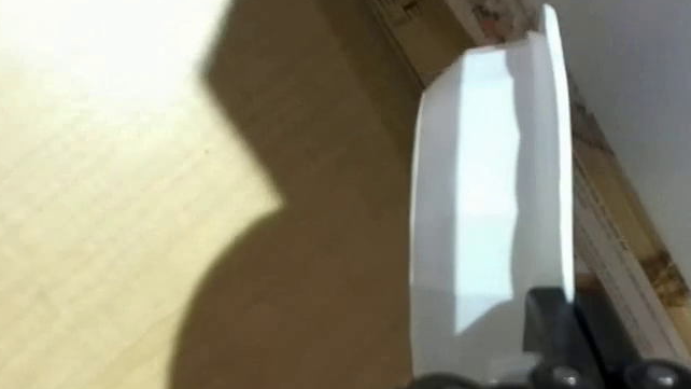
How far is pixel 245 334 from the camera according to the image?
33.5cm

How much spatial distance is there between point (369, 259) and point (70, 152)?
13.1cm

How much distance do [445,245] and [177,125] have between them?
0.603 feet

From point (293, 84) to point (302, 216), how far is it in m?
0.056

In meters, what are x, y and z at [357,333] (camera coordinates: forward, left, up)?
(0.355, -0.006, -0.063)

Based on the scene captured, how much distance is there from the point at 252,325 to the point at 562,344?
217 millimetres

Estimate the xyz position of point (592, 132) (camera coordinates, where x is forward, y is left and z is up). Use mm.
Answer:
(275, -87, 22)

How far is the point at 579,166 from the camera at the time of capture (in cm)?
29.1

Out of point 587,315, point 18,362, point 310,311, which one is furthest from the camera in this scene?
point 310,311

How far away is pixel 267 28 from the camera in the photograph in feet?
1.112

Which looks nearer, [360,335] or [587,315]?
[587,315]

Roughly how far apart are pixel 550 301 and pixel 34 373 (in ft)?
0.726

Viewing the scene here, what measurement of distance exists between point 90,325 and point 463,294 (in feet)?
0.638

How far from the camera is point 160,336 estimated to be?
0.322m

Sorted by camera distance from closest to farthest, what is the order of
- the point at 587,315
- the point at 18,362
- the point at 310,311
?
the point at 587,315 → the point at 18,362 → the point at 310,311

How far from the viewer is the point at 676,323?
11.90 inches

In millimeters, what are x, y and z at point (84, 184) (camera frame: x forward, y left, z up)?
(311, 98, 3)

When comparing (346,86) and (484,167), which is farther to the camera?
(346,86)

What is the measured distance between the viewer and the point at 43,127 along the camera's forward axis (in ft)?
1.006

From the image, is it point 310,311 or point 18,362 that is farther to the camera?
point 310,311

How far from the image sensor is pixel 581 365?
129 millimetres

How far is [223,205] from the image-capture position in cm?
33.2

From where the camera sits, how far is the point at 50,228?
307 mm
